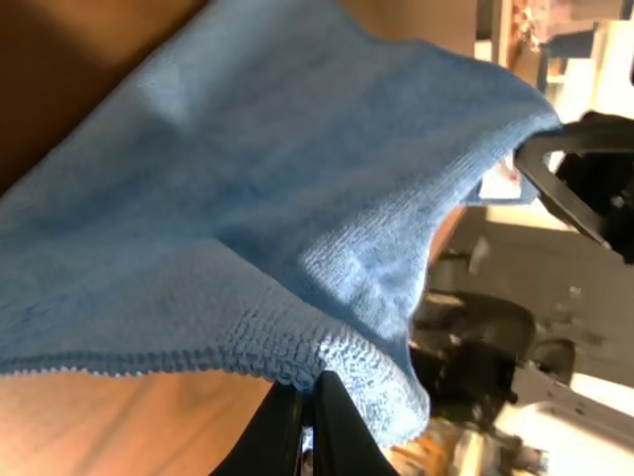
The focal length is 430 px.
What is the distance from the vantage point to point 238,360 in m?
0.097

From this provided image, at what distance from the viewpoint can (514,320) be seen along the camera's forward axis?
1.671m

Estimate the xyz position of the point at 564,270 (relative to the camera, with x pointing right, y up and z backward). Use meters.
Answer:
(1.759, -0.231, -3.081)

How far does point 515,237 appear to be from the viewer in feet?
10.577

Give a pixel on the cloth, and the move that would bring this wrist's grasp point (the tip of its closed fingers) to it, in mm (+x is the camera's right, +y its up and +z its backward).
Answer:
(222, 226), offset (-39, 39, -96)

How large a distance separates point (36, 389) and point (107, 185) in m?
0.099

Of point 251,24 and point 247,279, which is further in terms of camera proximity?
point 251,24

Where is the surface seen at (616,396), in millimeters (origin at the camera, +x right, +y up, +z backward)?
(2063, -1091, -2987)

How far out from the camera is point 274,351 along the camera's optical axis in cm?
9.5

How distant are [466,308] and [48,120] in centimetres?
189.4

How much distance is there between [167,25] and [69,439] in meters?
0.219

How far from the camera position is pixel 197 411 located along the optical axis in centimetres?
29.2

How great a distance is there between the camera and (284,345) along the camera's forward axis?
0.096 metres

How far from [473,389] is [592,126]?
32.1 cm

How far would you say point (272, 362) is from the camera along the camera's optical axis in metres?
0.093

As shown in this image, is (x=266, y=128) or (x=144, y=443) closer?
(x=266, y=128)

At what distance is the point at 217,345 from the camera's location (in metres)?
0.101

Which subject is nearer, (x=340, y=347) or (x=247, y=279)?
(x=340, y=347)
